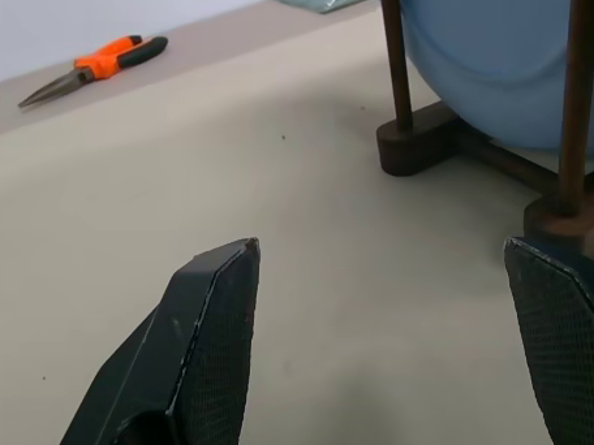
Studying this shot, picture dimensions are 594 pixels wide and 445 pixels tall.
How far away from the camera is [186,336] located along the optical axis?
0.222ft

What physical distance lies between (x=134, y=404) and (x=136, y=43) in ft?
1.779

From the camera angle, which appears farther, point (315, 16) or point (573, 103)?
point (315, 16)

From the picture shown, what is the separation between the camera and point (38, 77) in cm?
54.1

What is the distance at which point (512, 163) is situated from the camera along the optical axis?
205 mm

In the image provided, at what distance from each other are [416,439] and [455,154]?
0.154 metres

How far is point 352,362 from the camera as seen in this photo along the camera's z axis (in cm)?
15.2

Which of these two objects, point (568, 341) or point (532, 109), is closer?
point (568, 341)

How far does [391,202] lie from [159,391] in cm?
17.3

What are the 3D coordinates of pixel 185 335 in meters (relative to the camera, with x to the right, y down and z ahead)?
(-0.014, 0.015, 0.068)

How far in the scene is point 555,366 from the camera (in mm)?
80

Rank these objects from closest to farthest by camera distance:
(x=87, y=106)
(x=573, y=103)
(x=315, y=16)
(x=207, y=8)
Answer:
(x=573, y=103) → (x=87, y=106) → (x=315, y=16) → (x=207, y=8)

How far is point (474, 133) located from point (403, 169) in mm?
36

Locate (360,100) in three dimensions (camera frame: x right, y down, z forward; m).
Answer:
(0.039, -0.075, 0.314)

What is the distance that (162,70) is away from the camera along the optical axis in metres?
0.471

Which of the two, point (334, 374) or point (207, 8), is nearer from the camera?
point (334, 374)

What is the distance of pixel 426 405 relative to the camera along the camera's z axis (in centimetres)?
13.3

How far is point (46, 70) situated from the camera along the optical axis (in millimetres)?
561

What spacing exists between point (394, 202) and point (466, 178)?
0.036 meters

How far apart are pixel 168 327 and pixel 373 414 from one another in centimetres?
8.3

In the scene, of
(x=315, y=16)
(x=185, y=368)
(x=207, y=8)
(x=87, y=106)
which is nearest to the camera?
(x=185, y=368)

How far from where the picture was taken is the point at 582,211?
163mm

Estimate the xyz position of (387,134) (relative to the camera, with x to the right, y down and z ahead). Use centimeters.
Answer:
(4.2, -4.1, 23.7)
